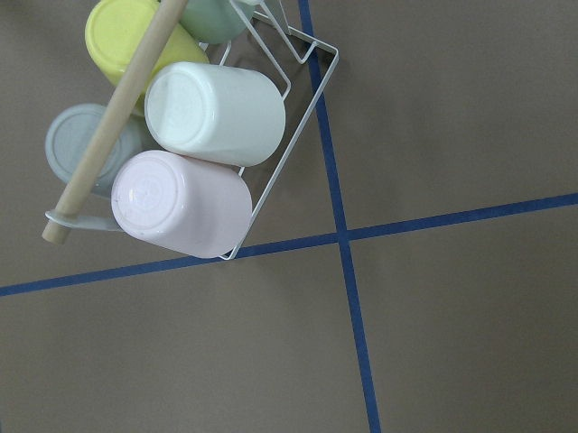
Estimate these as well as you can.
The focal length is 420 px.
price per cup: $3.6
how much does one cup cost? $3.6 per cup
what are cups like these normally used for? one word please drinking
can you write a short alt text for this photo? Pastel cups sit in a white wire rack with a wooden handle, on a grey-brown surface crossed by blue lines.
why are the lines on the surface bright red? they're not red, they're blue
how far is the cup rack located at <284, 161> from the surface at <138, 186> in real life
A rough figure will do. Roughly 7 inches.
